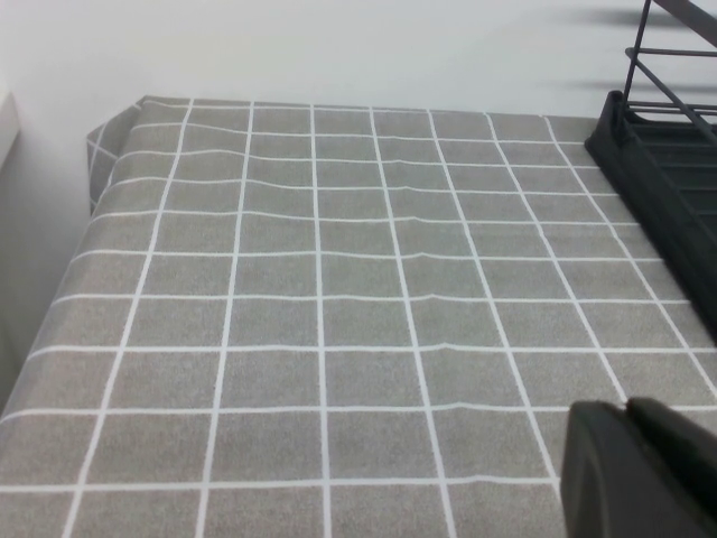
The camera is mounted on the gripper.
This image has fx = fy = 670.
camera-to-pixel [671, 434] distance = 10 centimeters
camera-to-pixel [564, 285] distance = 41 centimeters
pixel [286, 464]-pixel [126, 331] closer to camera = pixel [286, 464]
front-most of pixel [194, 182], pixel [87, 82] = pixel [194, 182]
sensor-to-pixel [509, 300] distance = 39 centimeters
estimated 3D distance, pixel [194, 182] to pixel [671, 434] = 42 centimeters
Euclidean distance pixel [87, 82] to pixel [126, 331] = 30 centimeters
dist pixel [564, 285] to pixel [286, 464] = 21 centimeters
